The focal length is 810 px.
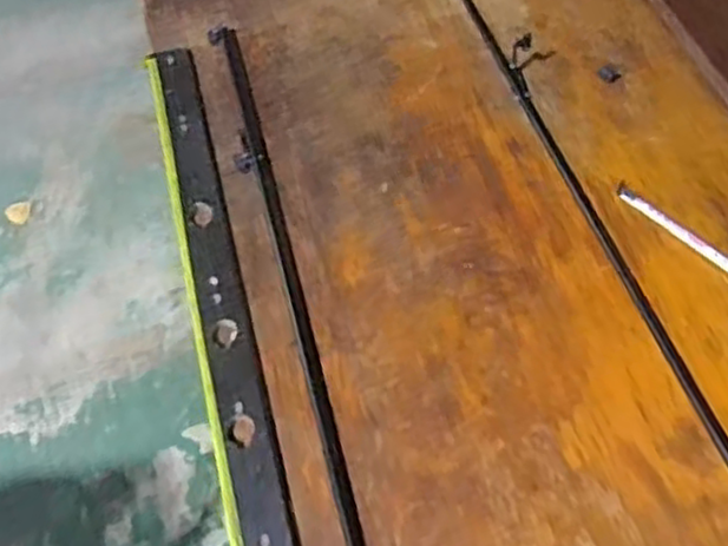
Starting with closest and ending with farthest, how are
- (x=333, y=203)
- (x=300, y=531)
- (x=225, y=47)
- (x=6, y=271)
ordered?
(x=300, y=531)
(x=333, y=203)
(x=225, y=47)
(x=6, y=271)

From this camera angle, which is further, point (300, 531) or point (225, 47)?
point (225, 47)

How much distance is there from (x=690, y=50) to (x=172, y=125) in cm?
64.1

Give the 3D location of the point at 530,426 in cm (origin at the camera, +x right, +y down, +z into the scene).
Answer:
(15.0, 13.5, 74.6)

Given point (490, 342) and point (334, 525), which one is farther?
point (490, 342)

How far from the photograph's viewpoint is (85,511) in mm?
1516

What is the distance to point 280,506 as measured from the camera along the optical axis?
2.366 ft

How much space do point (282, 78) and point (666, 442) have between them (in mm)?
588

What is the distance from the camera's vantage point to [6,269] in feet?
5.921

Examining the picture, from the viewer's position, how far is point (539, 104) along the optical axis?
3.090 feet

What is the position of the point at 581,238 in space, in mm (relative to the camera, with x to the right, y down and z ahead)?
(227, -37, 846)

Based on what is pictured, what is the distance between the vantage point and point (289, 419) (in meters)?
0.764

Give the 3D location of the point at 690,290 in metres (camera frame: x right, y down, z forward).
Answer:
(0.323, 0.016, 0.806)

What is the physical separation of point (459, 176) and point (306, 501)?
382 mm

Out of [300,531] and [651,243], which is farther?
[651,243]

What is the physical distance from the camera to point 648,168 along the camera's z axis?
0.878 meters

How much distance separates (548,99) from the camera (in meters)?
0.946

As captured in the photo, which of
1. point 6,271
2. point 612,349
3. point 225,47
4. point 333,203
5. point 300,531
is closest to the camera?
point 300,531

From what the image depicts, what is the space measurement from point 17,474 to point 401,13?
1123 millimetres

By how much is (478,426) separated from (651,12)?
1.943 ft

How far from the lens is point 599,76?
37.59 inches

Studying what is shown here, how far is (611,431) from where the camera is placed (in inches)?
29.21

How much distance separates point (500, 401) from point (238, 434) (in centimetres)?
24.0
